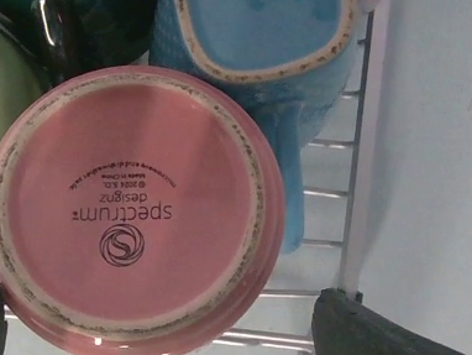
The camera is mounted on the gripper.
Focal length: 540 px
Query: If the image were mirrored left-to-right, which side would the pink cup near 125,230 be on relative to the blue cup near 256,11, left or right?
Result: Right.
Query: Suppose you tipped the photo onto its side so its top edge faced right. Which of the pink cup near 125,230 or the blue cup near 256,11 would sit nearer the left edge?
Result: The pink cup.
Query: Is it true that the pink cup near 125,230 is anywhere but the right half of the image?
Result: Yes.
